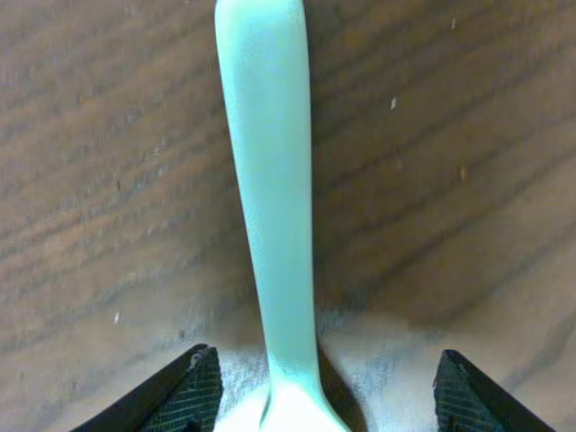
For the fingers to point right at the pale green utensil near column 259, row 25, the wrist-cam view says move up.
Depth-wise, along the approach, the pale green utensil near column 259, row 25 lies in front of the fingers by 4.2 cm.
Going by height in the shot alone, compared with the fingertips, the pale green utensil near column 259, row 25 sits higher.
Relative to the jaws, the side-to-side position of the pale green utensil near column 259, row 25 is 1.6 cm left.
